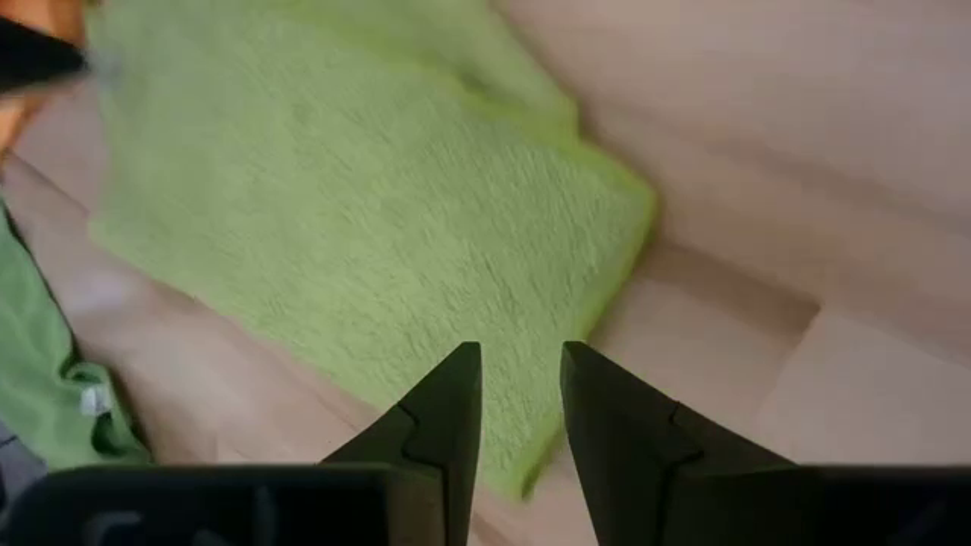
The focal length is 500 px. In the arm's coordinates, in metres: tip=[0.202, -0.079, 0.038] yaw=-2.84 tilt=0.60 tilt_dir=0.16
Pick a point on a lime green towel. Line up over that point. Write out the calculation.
Lime green towel: pixel (389, 213)
Going straight down, the gripper lands at: (612, 298)
Offset right in the image ≈ -0.089 m
Offset up in the image ≈ 0.018 m
Image right, in the arm's axes = (cos(yaw), sin(yaw)) = (cos(-2.84), sin(-2.84)) = (-0.955, -0.297)
Image up, in the arm's axes = (-sin(yaw), cos(yaw)) = (0.297, -0.955)
Move = offset right × image right + offset up × image up = -0.089 × (-0.955, -0.297) + 0.018 × (0.297, -0.955) = (0.090, 0.009) m
Goal = tip + move = (0.202, -0.079) + (0.090, 0.009) = (0.292, -0.070) m
Length of the move = √(0.090² + 0.009²) = 0.090 m
Lined up already (within 0.02 m)? 0.090 ≥ 0.02, so no
